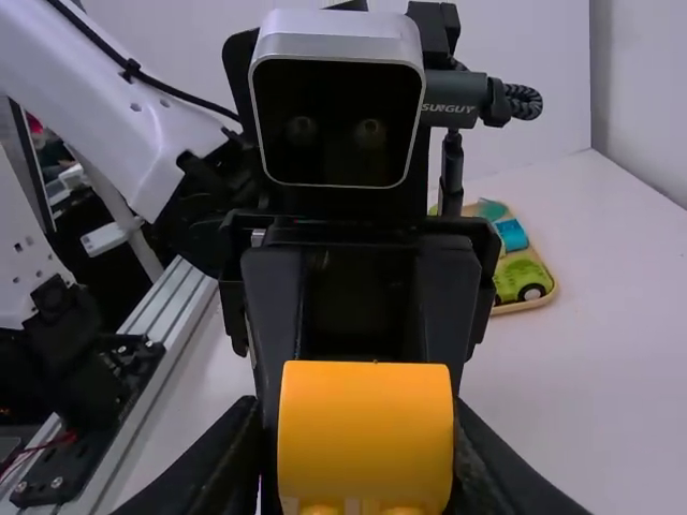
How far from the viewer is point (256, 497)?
3.37 inches

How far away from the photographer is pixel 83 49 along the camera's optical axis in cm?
22.7

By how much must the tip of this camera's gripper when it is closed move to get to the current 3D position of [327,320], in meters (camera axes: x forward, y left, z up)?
(0.060, 0.007, 0.014)

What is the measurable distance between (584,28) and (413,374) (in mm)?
804

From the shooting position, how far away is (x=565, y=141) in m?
0.764

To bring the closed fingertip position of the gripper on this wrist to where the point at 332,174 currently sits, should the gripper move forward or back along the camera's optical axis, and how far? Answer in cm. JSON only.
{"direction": "forward", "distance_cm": 3.6}

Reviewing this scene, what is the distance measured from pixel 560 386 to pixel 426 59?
0.350m

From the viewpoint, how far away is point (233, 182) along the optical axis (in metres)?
0.239

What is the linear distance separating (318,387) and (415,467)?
22mm

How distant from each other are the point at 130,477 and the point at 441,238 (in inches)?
17.16

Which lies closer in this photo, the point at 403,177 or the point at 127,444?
the point at 403,177

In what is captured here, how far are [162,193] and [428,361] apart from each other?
0.615 ft

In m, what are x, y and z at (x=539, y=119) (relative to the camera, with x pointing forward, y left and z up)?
(0.744, -0.346, 0.255)

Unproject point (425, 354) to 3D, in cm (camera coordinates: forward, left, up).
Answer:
(11.5, -2.2, -2.5)

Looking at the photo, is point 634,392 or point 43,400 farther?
point 43,400

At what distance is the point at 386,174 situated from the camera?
0.429ft

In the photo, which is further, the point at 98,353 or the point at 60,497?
the point at 98,353

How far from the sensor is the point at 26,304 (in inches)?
13.59

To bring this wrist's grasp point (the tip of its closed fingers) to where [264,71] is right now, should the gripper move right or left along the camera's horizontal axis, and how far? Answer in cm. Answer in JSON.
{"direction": "left", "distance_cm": 2.1}

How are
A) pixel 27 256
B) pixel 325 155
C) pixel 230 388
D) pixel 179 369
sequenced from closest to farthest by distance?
pixel 325 155 → pixel 27 256 → pixel 230 388 → pixel 179 369

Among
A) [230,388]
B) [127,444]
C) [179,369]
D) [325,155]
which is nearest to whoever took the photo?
[325,155]

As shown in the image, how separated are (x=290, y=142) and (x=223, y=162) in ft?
0.465

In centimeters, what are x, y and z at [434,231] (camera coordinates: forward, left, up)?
(15.6, -3.3, 1.2)

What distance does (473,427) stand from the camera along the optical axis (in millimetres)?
74

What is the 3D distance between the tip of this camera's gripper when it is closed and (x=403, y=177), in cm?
7.4

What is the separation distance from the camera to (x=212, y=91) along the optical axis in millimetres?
742

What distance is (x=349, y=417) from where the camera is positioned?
7.7 cm
